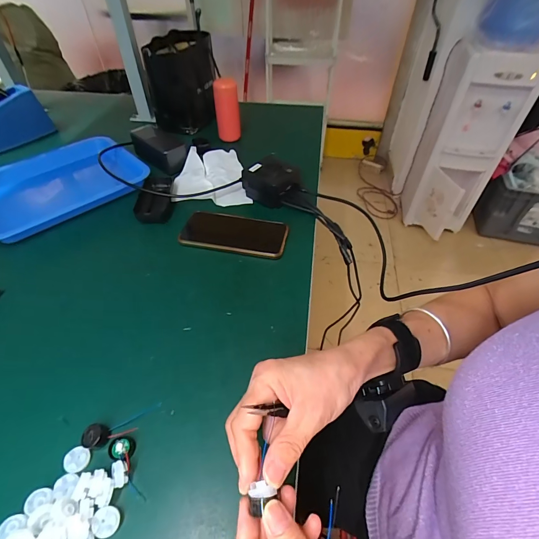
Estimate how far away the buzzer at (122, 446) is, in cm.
30.2
